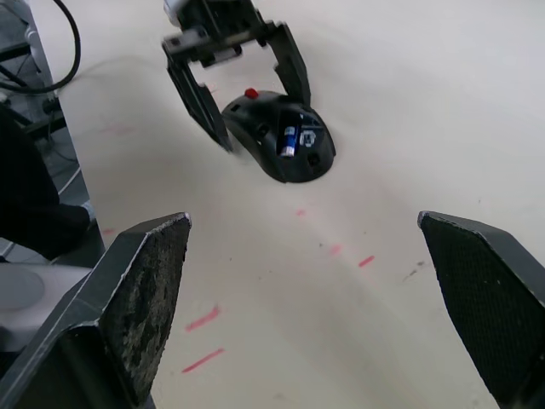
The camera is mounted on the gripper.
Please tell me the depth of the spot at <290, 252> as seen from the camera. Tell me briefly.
The spot at <290, 252> sits 20.6 cm from the camera.
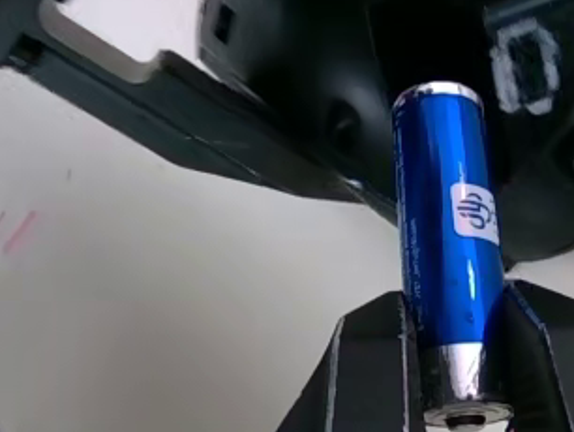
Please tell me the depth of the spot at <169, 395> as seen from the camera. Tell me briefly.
The spot at <169, 395> sits 17.5 cm from the camera.
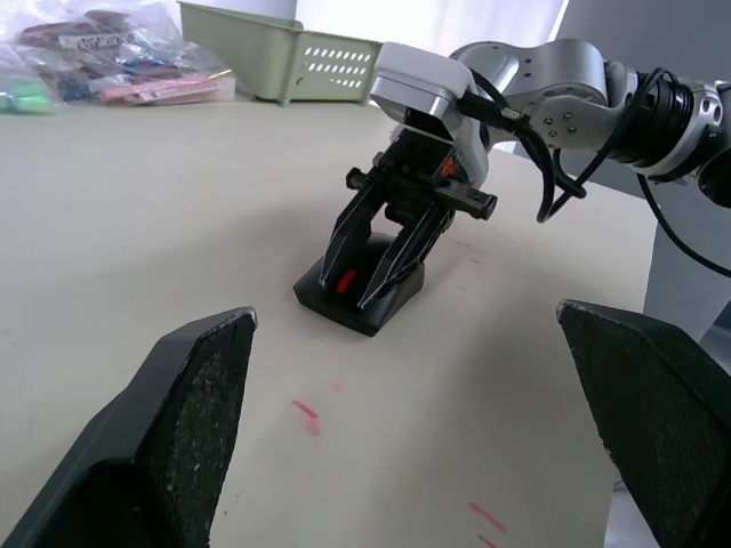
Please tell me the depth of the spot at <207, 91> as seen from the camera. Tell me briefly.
The spot at <207, 91> sits 64.9 cm from the camera.
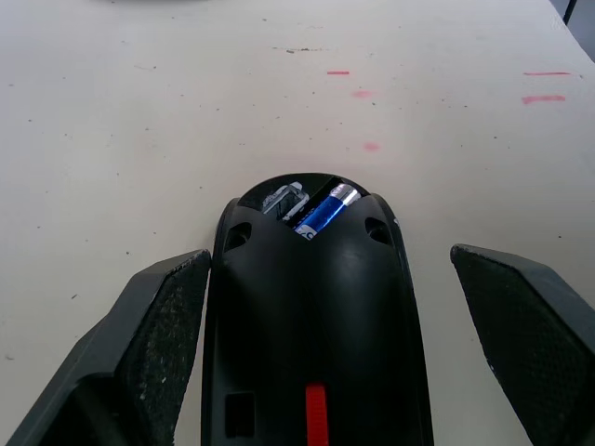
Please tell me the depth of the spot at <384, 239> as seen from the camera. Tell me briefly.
The spot at <384, 239> sits 10.7 cm from the camera.
